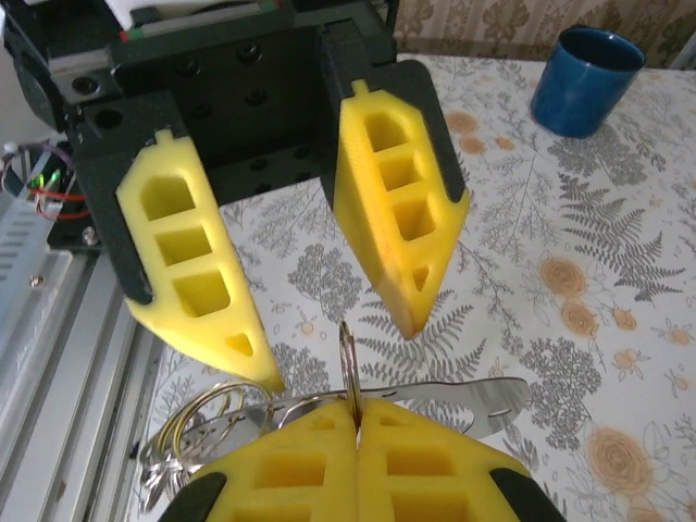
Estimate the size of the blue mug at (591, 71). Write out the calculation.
Actual size ≈ 11.6 cm
Opposite edges: (564, 134), (609, 32)
Apparent size = √((609 − 564)² + (134 − 32)²) = 111 px
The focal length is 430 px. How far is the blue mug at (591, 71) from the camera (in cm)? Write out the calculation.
Depth = focal length × actual size ÷ apparent size = 430 × 11.6 ÷ 111 = 44.9 cm
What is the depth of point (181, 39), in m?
0.105
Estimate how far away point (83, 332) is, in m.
0.303
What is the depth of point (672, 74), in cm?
59.0
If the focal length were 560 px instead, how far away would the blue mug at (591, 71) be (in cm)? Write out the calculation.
Depth = focal length × actual size ÷ apparent size = 560 × 11.6 ÷ 111 = 58.5 cm
